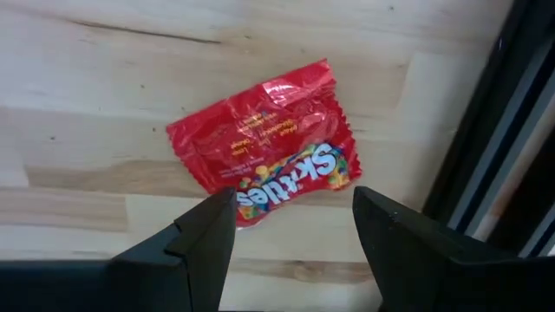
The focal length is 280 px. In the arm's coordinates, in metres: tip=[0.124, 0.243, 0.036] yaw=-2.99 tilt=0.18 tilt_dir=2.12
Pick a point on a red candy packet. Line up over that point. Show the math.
Red candy packet: at (266, 143)
Where the gripper would land: (293, 165)
Error right in the image: about -0.013 m
Error up in the image: about 0.010 m
Image right, in the arm's axes = (cos(yaw), sin(yaw)) = (cos(-2.99), sin(-2.99)) = (-0.989, -0.151)
Image up, in the arm's axes = (-sin(yaw), cos(yaw)) = (0.151, -0.989)
Move = error right * image right + error up * image up = -0.013 * (-0.989, -0.151) + 0.010 * (0.151, -0.989) = (0.014, -0.008) m
Target = tip + move = (0.124, 0.243) + (0.014, -0.008) = (0.138, 0.235) m
Distance to move = sqrt(0.014^2 + (-0.008)^2) = 0.016 m
Already lined up (within 0.02 m)? 0.016 < 0.02, so yes
